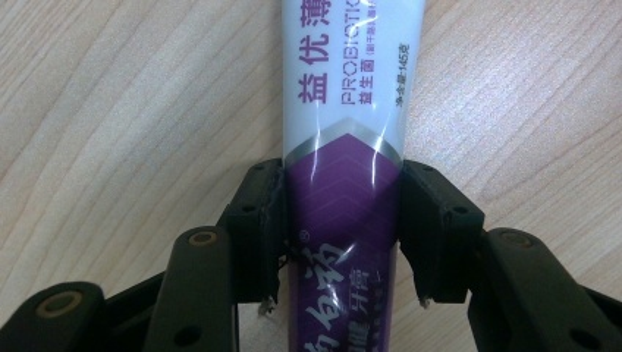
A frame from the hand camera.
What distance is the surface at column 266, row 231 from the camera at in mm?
About 70mm.

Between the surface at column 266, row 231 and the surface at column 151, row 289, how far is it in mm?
About 26mm.

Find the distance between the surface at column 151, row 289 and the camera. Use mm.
About 65mm.

